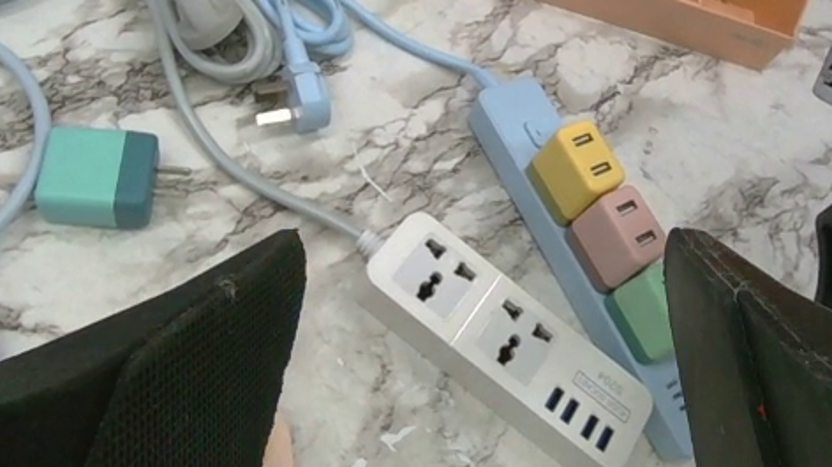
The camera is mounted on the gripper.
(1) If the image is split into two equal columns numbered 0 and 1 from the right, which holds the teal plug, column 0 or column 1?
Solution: Column 1.
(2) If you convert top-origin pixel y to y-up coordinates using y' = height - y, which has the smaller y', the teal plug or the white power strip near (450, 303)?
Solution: The white power strip.
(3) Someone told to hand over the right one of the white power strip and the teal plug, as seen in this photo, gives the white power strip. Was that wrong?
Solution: No.
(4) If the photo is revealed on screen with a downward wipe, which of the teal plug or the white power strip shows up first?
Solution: The teal plug.
